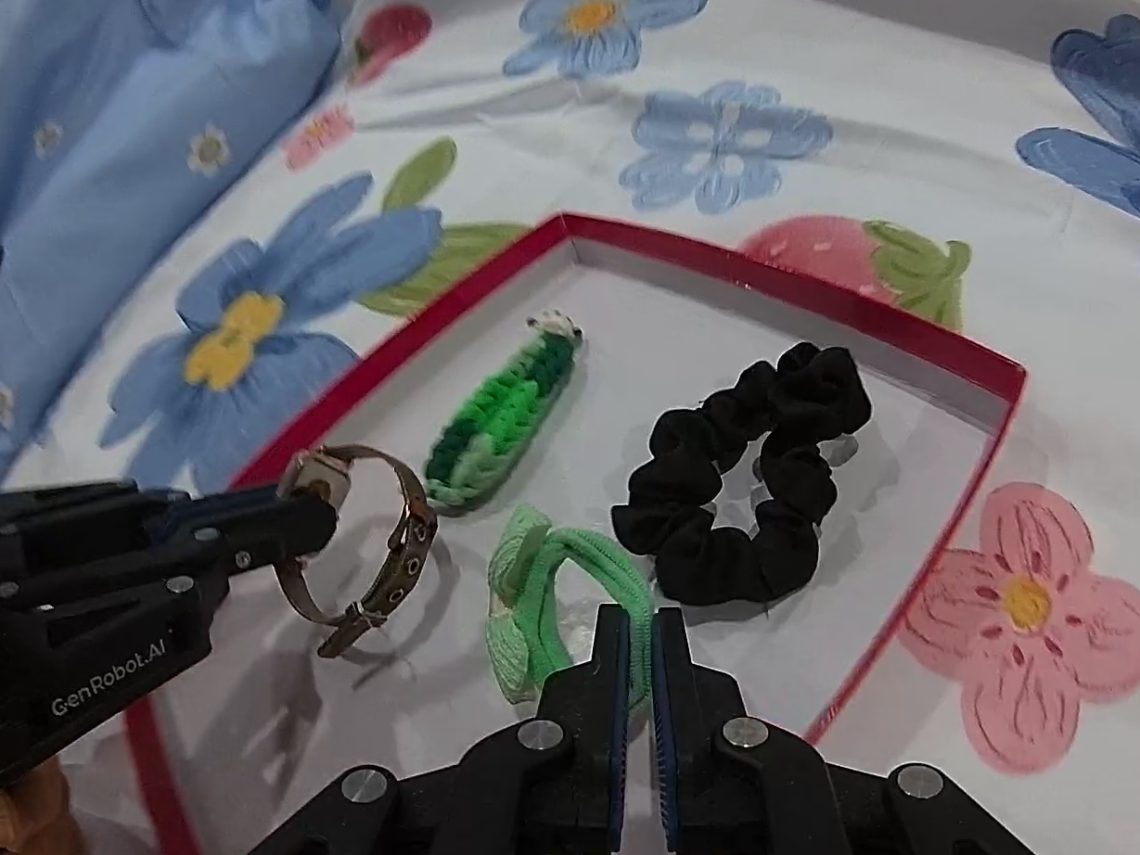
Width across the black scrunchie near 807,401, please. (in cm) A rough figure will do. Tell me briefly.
In reality, the black scrunchie near 807,401 is 5 cm wide.
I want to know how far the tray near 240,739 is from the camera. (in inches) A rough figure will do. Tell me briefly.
The camera sees the tray near 240,739 at a depth of 6 in.
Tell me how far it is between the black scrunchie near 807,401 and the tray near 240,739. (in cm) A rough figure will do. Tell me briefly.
The black scrunchie near 807,401 and the tray near 240,739 sit about 22 cm from each other.
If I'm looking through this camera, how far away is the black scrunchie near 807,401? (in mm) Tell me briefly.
The black scrunchie near 807,401 lies at roughly 150 mm from the camera.
